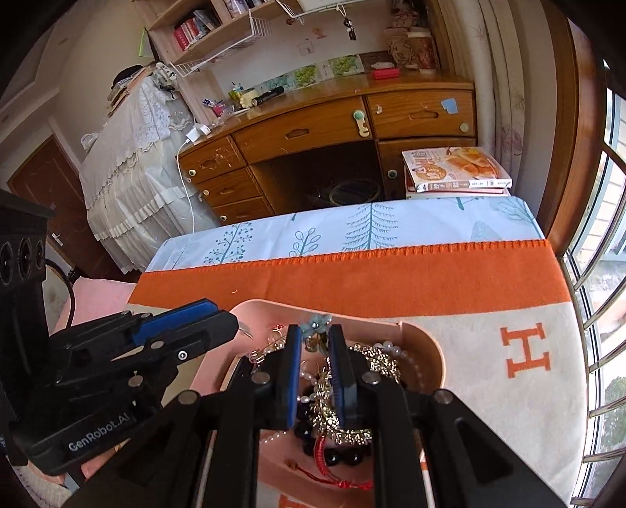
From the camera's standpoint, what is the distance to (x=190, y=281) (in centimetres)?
32.4

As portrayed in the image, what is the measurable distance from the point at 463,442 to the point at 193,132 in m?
1.196

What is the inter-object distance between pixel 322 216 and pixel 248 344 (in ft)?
0.622

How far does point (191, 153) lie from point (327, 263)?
0.921m

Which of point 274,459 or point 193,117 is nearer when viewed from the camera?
point 274,459

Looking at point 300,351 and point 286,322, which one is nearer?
point 300,351

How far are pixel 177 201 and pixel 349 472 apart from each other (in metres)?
1.233

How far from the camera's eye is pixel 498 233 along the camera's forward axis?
0.200 meters

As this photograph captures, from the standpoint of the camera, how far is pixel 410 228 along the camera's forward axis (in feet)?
0.819

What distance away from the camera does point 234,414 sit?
6.0 cm

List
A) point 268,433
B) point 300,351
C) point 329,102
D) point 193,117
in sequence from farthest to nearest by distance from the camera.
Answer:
1. point 193,117
2. point 329,102
3. point 268,433
4. point 300,351

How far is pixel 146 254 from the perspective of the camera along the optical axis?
1363 mm

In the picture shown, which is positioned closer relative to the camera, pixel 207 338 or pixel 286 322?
pixel 207 338

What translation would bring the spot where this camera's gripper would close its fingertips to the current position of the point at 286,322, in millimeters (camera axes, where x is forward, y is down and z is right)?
(72, 10, -25)

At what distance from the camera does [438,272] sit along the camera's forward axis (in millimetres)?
202

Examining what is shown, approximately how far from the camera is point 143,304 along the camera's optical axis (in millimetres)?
340

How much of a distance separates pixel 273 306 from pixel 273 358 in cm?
9.9

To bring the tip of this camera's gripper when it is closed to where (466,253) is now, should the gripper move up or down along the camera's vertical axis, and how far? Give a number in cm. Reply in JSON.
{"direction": "up", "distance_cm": 5.3}

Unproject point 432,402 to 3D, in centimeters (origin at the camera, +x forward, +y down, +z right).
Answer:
(6.3, 4.4, 3.9)

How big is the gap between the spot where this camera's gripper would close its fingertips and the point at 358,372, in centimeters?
4.8

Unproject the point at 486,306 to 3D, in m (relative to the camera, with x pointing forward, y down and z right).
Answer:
(0.164, 0.032, 0.148)

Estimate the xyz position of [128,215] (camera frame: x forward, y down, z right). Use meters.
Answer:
(1.120, -0.329, -1.145)

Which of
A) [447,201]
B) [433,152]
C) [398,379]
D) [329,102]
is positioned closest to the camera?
[398,379]

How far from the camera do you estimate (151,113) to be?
2.533 ft

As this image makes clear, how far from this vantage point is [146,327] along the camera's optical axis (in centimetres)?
11.4

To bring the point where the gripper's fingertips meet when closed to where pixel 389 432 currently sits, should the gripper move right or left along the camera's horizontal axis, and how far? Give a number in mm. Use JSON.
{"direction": "right", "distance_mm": 20}

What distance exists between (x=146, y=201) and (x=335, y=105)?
1.035m
